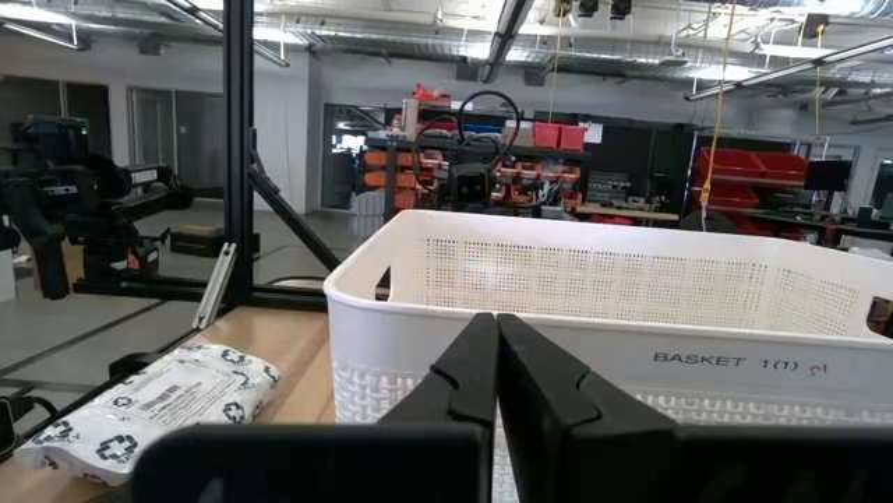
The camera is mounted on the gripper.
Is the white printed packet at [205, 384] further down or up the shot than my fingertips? down
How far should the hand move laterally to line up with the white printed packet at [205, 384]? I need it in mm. 243 millimetres left
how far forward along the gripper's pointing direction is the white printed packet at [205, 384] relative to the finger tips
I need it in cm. 26.0 centimetres
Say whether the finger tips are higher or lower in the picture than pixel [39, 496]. higher
